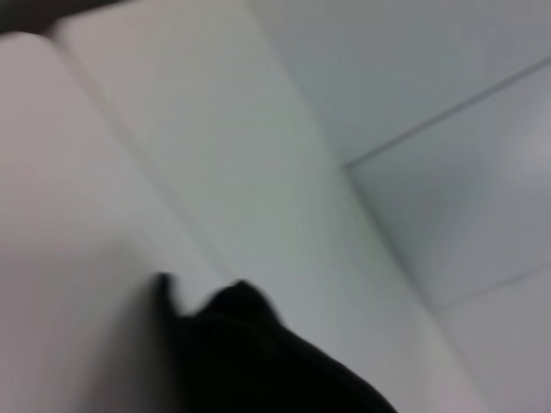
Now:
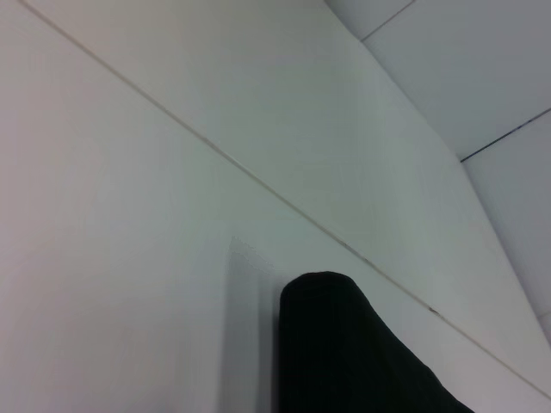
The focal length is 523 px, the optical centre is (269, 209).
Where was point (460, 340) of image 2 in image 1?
out of view
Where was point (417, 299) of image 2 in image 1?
out of view
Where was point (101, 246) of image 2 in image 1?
out of view
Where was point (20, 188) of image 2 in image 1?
out of view
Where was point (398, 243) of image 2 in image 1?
out of view
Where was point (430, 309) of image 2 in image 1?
out of view
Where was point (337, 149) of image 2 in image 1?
out of view
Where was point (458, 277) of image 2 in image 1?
out of view
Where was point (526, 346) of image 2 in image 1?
out of view
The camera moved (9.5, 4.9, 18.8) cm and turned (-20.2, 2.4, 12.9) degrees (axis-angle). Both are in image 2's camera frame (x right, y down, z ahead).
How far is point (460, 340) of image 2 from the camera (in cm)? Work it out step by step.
In image 1: out of view, so can't triangulate
Depth ≈ 50.8 cm
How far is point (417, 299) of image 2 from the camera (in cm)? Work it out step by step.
In image 1: out of view, so can't triangulate
Depth ≈ 47.0 cm
